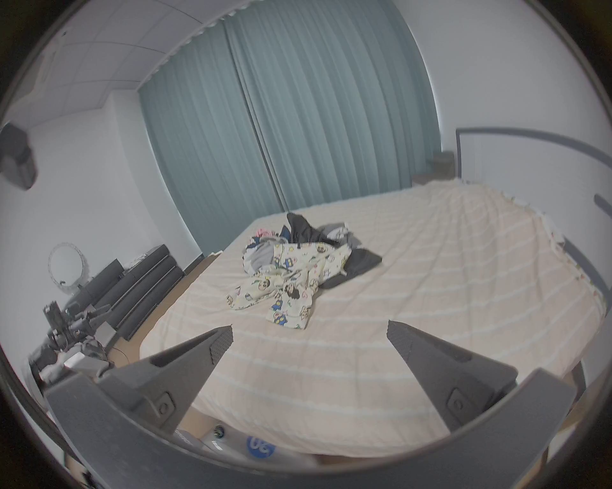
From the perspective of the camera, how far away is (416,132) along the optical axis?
1.194m

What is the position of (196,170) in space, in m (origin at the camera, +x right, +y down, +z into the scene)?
(-1.346, -0.915, 1.697)

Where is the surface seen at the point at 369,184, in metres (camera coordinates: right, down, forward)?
(0.630, -0.590, 1.517)

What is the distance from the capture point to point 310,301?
484 millimetres

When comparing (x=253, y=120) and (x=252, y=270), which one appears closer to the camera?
(x=252, y=270)

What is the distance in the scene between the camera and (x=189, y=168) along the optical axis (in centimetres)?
169.3

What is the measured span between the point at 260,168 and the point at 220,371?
1.710 meters

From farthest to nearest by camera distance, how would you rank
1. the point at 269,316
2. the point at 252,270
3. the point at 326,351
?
the point at 252,270 → the point at 269,316 → the point at 326,351

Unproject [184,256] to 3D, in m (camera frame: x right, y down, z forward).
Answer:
(-1.765, 0.178, 2.080)

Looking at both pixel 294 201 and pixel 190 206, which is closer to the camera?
pixel 294 201

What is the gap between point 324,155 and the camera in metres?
1.450

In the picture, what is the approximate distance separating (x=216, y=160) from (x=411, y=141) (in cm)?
205.6

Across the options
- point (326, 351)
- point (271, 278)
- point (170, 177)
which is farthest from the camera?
point (170, 177)

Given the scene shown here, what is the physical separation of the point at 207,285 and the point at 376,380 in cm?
86.9

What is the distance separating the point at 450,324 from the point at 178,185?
9.078 ft

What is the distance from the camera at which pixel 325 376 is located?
1.006ft

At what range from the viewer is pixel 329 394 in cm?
26.8

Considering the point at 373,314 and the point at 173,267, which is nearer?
the point at 373,314

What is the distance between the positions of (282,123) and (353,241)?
135.8 centimetres

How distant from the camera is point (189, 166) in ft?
5.484

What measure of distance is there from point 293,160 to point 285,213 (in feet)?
1.766

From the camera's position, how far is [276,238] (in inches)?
28.45

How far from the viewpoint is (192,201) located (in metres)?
1.927
